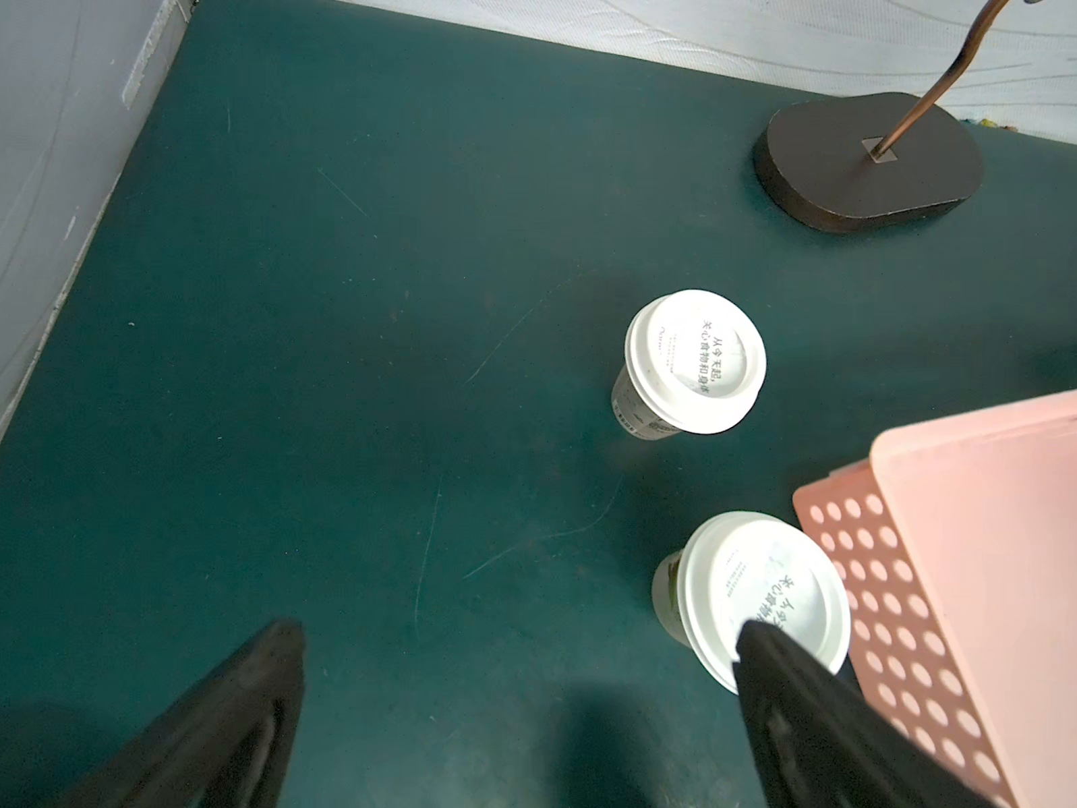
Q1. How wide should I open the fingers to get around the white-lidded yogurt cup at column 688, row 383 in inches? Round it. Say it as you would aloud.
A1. three inches

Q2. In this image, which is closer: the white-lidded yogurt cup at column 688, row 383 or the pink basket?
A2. the white-lidded yogurt cup

